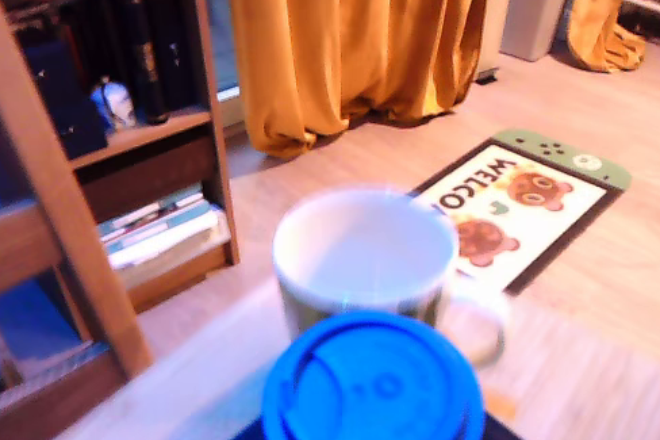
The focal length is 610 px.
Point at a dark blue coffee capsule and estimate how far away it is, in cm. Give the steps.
Position in the image: (373, 406)
Edges: (261, 413), (484, 413)
Size in pixels = 484 − 261 = 223 px
Real size ≈ 3.6 cm
Depth = focal length × real size ÷ size in pixels = 610 × 3.6 ÷ 223 = 9.8 cm
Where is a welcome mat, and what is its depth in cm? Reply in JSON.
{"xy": [510, 198], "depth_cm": 173.6}
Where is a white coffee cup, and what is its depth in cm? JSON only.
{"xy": [363, 257], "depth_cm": 31.9}
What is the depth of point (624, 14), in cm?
282.2
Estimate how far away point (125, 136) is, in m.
1.165
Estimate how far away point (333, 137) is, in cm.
199.8
